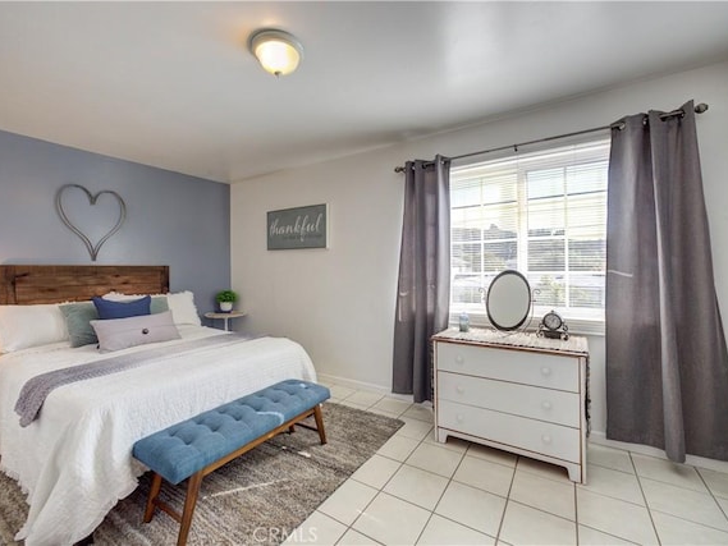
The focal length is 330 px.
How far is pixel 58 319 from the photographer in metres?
2.59

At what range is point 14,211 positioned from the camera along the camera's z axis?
2670mm

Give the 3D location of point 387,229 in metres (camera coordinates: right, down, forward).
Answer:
(0.21, -0.41, 3.15)

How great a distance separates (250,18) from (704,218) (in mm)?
2640

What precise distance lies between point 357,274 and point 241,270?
1799 millimetres

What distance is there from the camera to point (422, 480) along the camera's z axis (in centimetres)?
194

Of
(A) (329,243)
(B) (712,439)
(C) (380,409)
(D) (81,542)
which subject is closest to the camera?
(D) (81,542)

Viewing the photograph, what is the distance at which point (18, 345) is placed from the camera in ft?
7.66

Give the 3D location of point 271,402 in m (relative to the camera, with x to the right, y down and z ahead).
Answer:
(-0.57, 0.79, 2.03)

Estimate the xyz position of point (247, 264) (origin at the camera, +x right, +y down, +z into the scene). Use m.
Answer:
(-1.49, -0.11, 4.22)

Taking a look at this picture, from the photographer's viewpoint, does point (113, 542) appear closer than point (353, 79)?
Yes

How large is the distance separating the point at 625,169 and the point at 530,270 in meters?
0.84

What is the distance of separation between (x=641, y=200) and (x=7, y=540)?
3764 millimetres

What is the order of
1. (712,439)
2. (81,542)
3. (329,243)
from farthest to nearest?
(329,243)
(712,439)
(81,542)

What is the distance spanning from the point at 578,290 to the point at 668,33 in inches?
58.5

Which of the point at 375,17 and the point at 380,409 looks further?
the point at 380,409

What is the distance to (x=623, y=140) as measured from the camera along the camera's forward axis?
2.14 metres

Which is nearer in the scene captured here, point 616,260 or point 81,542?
point 81,542

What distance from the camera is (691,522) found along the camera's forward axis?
1.61 m

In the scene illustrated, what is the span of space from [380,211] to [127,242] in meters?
2.61

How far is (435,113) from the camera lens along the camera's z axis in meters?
2.53

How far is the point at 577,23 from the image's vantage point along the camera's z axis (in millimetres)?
1621

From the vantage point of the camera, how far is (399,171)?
3.02 m
